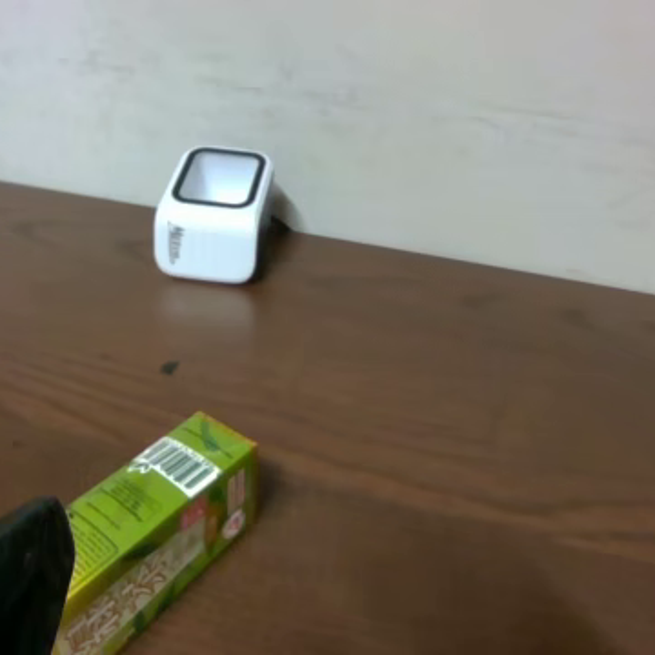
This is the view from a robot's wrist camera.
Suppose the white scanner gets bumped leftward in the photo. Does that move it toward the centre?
no
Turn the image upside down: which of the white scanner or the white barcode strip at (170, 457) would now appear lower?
the white scanner
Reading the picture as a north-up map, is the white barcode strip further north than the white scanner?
no
